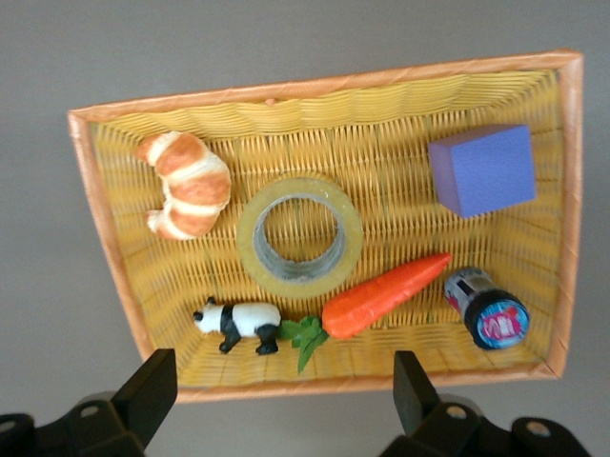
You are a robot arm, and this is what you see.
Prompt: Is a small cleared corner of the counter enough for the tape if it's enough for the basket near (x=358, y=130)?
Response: yes

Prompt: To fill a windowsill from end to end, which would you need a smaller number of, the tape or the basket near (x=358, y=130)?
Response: the basket

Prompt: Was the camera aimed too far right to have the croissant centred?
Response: yes

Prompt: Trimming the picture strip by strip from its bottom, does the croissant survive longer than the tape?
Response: yes

